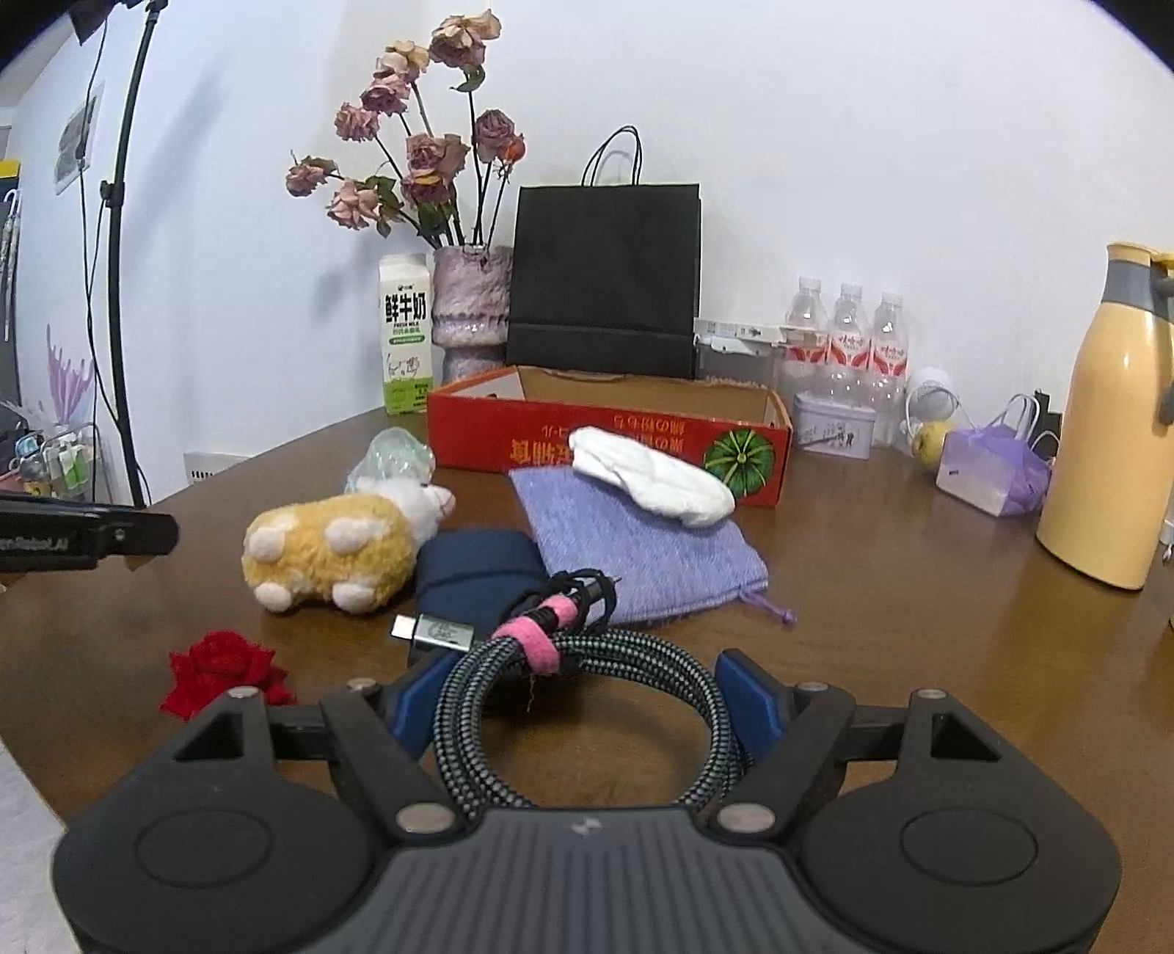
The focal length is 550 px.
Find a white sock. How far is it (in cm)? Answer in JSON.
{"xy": [650, 478], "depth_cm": 30.8}
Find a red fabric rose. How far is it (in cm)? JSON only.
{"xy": [221, 665], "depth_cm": 17.8}
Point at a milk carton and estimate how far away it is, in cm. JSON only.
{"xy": [406, 331], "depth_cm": 70.5}
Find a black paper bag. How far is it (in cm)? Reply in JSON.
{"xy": [606, 272], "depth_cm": 65.5}
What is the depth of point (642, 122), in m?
0.649
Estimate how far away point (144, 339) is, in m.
1.032
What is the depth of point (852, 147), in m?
0.582
